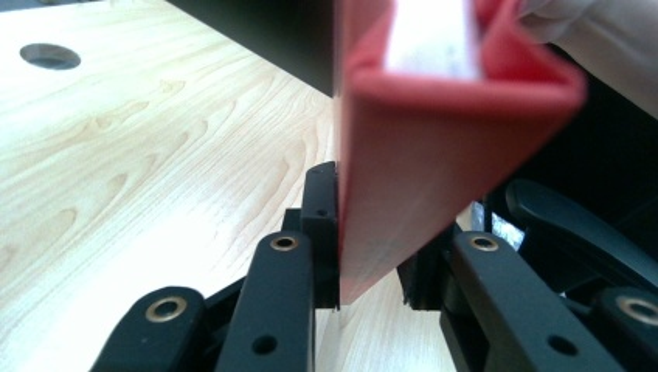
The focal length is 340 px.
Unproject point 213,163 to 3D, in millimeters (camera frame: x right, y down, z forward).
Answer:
(-116, -22, 341)

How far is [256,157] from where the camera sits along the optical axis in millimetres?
375

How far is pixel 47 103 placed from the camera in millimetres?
307

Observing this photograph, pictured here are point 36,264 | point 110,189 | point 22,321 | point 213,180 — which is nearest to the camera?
point 22,321

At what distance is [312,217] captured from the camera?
0.079 m

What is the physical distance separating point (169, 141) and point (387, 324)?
0.889ft

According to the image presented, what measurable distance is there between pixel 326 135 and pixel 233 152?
14.7 centimetres

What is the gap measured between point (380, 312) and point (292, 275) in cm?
26.1

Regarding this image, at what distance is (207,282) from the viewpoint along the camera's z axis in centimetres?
25.3

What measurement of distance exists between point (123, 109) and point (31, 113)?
0.236 feet

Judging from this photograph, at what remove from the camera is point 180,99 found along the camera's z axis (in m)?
0.390

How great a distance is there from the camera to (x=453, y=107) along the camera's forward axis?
3.5 centimetres

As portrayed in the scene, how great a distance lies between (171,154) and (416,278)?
0.306 m

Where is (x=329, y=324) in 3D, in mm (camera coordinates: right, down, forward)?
(2, 112, 270)

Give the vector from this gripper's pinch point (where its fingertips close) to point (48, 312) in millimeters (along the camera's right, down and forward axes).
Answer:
(-177, 70, 87)

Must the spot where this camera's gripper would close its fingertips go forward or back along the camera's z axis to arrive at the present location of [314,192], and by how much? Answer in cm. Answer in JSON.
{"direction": "back", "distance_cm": 2.0}

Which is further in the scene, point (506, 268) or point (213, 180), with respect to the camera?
point (213, 180)

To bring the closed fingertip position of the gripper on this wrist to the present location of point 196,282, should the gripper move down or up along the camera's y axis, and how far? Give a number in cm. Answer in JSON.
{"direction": "down", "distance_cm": 6.6}

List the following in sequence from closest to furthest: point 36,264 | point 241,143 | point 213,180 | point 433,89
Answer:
point 433,89 → point 36,264 → point 213,180 → point 241,143

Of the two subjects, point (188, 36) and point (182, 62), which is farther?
point (188, 36)

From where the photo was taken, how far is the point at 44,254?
220 mm

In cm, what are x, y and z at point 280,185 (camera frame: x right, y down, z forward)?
(-5.1, 0.0, 36.0)

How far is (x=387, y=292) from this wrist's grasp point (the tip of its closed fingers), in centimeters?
23.0

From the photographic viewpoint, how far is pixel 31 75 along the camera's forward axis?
1.057 ft

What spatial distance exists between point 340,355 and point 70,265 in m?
0.200

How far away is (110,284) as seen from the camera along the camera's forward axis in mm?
224

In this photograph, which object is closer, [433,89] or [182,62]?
[433,89]
